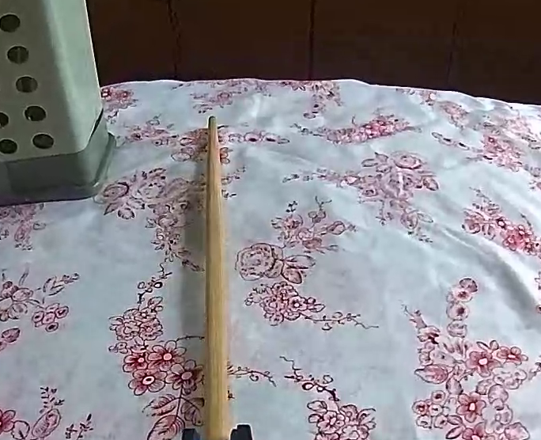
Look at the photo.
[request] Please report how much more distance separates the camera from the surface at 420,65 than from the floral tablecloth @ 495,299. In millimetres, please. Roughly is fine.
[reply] Looks like 1172 mm.
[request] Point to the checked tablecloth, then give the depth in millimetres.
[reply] No checked tablecloth in view, so I can't say.
